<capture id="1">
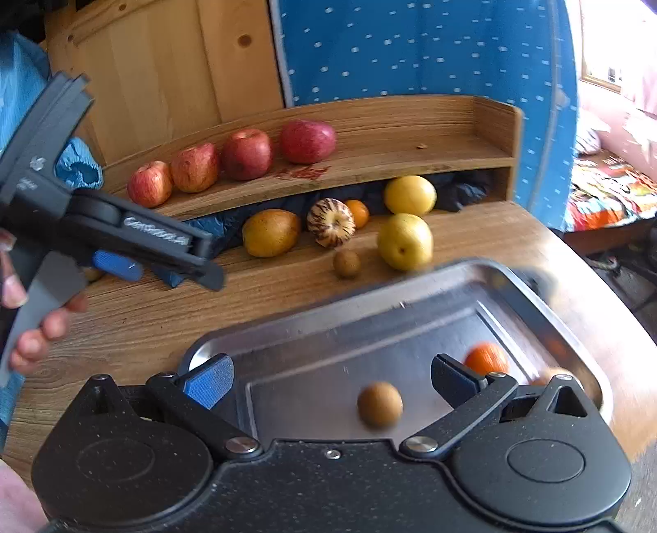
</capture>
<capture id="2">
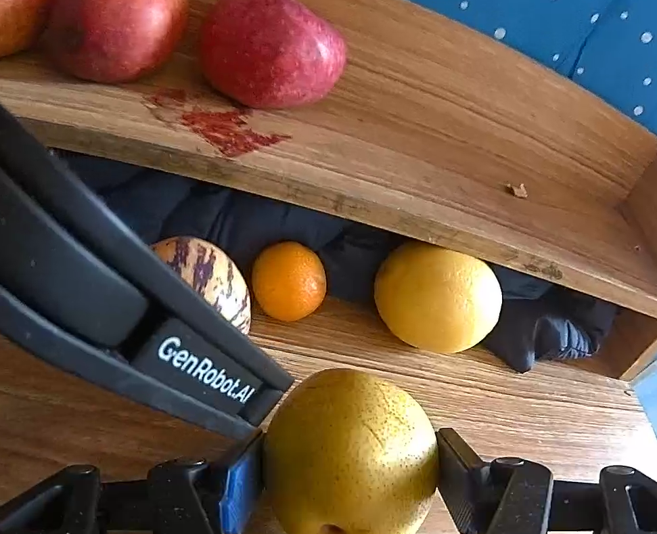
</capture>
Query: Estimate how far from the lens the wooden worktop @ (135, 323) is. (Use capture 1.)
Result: 28.3cm
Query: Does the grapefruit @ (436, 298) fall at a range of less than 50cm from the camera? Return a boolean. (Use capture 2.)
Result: true
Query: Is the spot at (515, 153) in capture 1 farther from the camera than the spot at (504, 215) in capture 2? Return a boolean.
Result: true
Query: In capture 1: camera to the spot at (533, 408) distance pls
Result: 6.4cm
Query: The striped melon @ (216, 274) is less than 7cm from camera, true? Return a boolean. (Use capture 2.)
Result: false
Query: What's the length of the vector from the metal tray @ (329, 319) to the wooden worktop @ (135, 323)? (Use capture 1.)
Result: 21.4cm
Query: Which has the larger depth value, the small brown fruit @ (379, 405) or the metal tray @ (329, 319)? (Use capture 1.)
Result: the metal tray
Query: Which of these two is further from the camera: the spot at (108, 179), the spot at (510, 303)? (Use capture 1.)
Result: the spot at (108, 179)
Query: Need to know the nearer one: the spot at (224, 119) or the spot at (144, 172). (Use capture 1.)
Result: the spot at (144, 172)
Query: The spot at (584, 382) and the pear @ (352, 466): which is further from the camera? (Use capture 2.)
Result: the spot at (584, 382)
